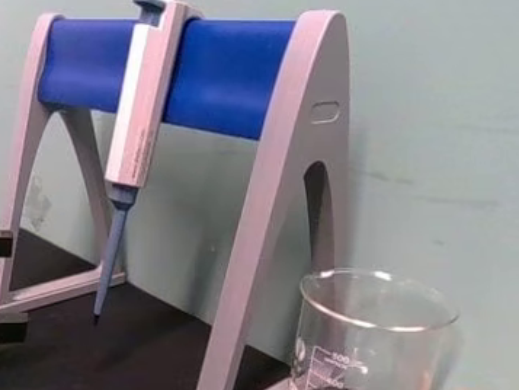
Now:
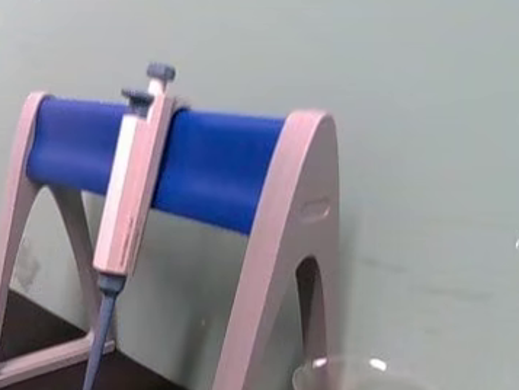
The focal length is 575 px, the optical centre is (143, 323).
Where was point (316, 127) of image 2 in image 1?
[327, 25]
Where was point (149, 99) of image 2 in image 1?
[161, 6]
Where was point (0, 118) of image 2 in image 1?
[9, 52]
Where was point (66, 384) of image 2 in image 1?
[76, 312]
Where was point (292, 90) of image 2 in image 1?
[305, 2]
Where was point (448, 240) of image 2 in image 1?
[457, 148]
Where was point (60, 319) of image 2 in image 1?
[70, 254]
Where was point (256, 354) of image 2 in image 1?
[264, 257]
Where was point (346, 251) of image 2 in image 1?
[355, 165]
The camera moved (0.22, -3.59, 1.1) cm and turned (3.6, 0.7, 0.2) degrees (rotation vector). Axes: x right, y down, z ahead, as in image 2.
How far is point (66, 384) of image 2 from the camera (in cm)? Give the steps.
Same point in image 1: (76, 312)
Lens distortion: small
Corrected for the turn = (76, 312) rotated by (-3.6, -0.7, -0.2) degrees = (69, 348)
Disparity in y = 348 − 384 = -36 px
Pixels from centre = 348 − 323 = 25 px
Depth = (focal length × move down − pixels from centre × move ahead) ÷ disparity = (575 × (-3.59) − 25 × 1.1) ÷ (-36) = (-2064.25 − 27.5) ÷ (-36) = -2091.75 ÷ (-36) = 58.1 cm
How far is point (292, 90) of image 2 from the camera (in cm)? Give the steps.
Same point in image 1: (305, 2)
Lens distortion: small
Corrected for the turn = (305, 2) rotated by (-3.6, -0.7, -0.2) degrees = (291, 48)
Disparity in y = 48 − 90 = -42 px
Pixels from centre = 48 − 323 = -275 px
Depth = (focal length × move down − pixels from centre × move ahead) ÷ disparity = (575 × (-3.59) − (-275) × 1.1) ÷ (-42) = (-2064.25 − (-302.5)) ÷ (-42) = -1761.75 ÷ (-42) = 41.9 cm
